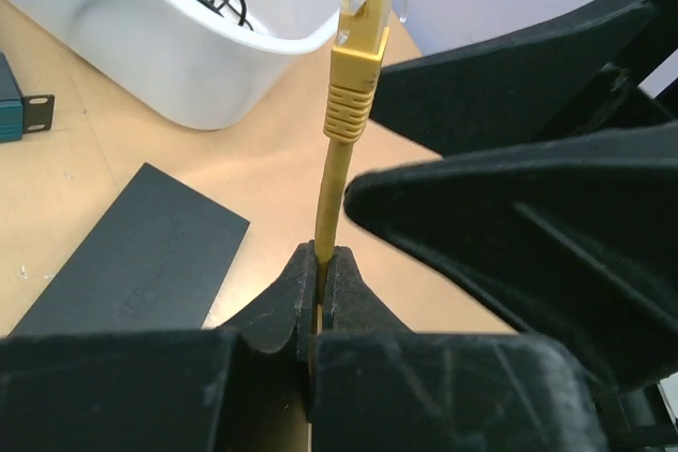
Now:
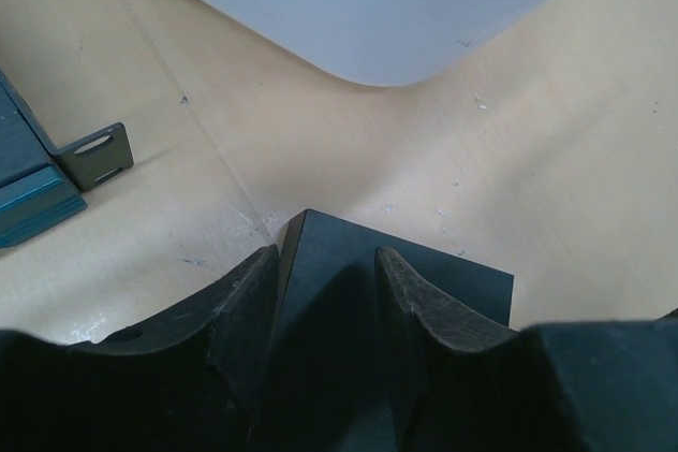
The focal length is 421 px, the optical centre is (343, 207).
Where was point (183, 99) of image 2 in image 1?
[85, 111]
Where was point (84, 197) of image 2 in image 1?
[22, 134]
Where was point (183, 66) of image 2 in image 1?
[88, 99]
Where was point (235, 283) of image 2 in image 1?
on the gripper
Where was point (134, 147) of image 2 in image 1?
[53, 124]
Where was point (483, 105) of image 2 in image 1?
[253, 152]
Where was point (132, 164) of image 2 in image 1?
[49, 128]
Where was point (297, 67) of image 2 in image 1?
[149, 113]
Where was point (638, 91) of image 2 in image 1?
[358, 170]
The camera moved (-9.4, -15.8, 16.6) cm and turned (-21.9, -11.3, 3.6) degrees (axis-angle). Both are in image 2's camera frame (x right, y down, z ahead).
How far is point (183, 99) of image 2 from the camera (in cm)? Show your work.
Same point in image 1: (85, 111)
Lens distortion: small
Corrected for the turn = (85, 111) rotated by (21.9, 11.3, -3.6) degrees = (147, -47)
Parallax in y = -47 - 99 = -146 px
Pixels from centre = -47 - 207 = -254 px
Depth = (focal length × move down - pixels from centre × move ahead) / parallax = (421 × (-15.8) - (-254) × 16.6) / (-146) = (-6651.8 - (-4216.4)) / (-146) = -2435.4 / (-146) = 16.7 cm
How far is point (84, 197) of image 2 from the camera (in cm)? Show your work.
Same point in image 1: (22, 134)
Lens distortion: small
Corrected for the turn = (22, 134) rotated by (21.9, 11.3, -3.6) degrees = (97, -11)
Parallax in y = -11 - 197 = -208 px
Pixels from centre = -11 - 207 = -218 px
Depth = (focal length × move down - pixels from centre × move ahead) / parallax = (421 × (-15.8) - (-218) × 16.6) / (-208) = (-6651.8 - (-3618.8)) / (-208) = -3033 / (-208) = 14.6 cm
